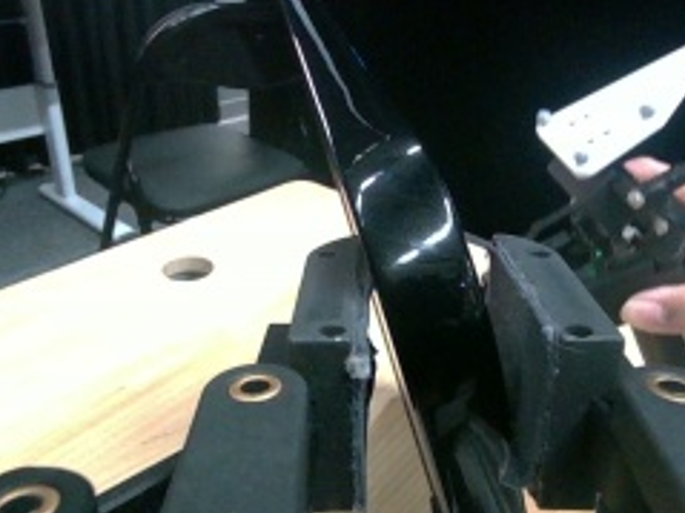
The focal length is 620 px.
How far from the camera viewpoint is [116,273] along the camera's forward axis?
0.593 m

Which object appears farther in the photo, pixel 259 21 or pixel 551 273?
pixel 259 21

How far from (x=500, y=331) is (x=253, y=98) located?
4.809 ft

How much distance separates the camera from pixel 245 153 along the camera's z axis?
1.334m

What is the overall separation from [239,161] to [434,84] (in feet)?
1.425

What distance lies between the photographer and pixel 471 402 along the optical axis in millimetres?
92

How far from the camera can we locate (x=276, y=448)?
62mm

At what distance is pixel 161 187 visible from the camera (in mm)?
1157

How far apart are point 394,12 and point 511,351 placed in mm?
1110

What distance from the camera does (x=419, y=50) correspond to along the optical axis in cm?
109.1

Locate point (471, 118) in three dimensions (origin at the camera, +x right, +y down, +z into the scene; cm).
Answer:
(22.3, -23.7, 106.5)

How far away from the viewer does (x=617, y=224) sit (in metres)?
0.268

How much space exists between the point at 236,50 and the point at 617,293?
3.161 ft

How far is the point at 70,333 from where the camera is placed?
51.1 centimetres

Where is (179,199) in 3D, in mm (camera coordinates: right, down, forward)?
(-289, -102, 1118)

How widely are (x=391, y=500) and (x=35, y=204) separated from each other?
6.404ft

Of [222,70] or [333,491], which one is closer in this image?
[333,491]

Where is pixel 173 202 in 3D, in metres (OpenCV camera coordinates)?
(-0.297, -0.096, 1.113)

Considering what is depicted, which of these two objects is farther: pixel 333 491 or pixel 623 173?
pixel 623 173

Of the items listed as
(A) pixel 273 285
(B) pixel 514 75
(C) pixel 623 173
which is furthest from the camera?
(B) pixel 514 75

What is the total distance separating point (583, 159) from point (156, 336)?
374 millimetres

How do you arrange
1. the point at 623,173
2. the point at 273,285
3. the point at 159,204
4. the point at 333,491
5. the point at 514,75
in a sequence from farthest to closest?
the point at 159,204 > the point at 514,75 > the point at 273,285 > the point at 623,173 > the point at 333,491

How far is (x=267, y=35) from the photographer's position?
1100mm
